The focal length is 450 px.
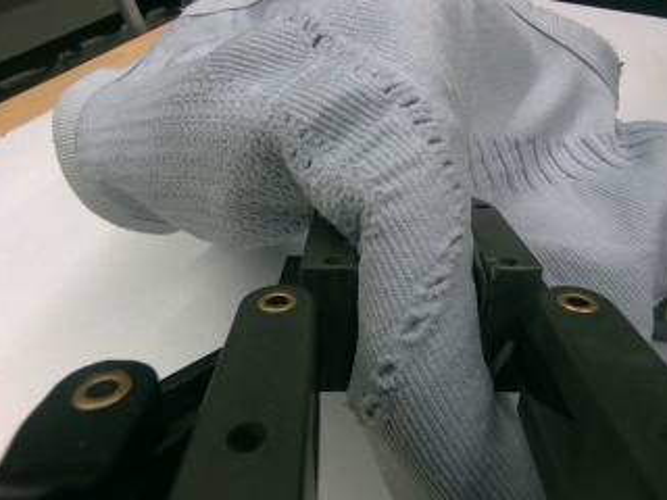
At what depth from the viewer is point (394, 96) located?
0.279 ft

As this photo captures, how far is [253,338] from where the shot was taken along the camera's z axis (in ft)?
0.22

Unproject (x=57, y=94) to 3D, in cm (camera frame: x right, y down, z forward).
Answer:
(-24.5, -13.9, 42.3)

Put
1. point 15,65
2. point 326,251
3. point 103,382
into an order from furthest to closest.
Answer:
point 15,65 > point 326,251 > point 103,382

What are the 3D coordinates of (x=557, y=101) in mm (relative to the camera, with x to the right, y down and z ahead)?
(66, -44, 128)

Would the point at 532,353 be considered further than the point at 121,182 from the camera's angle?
No

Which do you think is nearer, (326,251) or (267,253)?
(326,251)

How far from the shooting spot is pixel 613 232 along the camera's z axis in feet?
0.35

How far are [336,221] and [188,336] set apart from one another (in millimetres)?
155

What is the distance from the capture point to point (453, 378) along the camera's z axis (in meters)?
0.07

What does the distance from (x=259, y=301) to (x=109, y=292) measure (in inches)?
7.70

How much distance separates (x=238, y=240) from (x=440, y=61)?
6.4cm

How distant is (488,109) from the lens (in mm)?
126

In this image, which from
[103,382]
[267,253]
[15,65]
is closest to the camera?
[103,382]

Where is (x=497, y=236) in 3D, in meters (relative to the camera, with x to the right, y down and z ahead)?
(0.032, -0.003, 0.087)

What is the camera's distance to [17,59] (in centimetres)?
152.5

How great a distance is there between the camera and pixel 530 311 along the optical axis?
0.248 ft

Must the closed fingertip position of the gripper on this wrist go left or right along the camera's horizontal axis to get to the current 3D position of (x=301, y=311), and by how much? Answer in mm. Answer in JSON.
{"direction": "left", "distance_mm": 19}

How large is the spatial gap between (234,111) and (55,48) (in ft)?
6.13

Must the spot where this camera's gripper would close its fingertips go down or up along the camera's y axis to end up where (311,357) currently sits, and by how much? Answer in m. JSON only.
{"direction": "down", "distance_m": 0.020}

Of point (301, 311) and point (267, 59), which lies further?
point (267, 59)

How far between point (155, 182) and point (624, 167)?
127mm

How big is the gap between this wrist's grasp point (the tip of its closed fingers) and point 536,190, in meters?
0.05

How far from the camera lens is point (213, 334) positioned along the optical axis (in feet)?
0.71

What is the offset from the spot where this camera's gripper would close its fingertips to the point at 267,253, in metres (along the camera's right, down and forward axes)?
(-0.048, 0.006, 0.140)

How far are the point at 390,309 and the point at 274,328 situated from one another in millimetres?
20

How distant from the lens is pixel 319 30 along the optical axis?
0.306 ft
